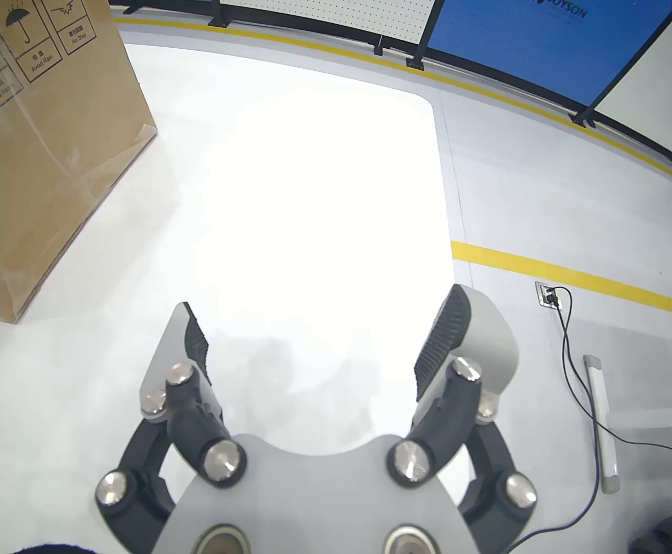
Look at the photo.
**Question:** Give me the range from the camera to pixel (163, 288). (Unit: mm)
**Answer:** 203 millimeters

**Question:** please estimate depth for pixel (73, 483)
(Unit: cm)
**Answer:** 14 centimeters

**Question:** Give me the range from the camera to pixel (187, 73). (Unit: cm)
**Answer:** 34 centimeters

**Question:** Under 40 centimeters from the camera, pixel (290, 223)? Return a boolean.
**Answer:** true

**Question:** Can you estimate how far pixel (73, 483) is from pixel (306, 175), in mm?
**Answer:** 305 millimeters

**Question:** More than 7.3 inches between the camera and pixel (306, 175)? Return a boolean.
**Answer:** true

